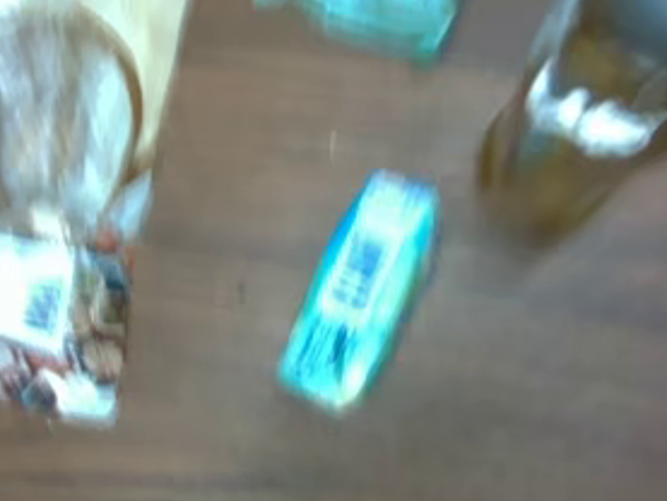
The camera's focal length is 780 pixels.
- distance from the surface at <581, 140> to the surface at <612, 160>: 1.5 centimeters
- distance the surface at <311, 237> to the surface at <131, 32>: 10.9 centimeters
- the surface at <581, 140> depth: 19.7 centimeters
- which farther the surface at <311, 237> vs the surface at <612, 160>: the surface at <311, 237>
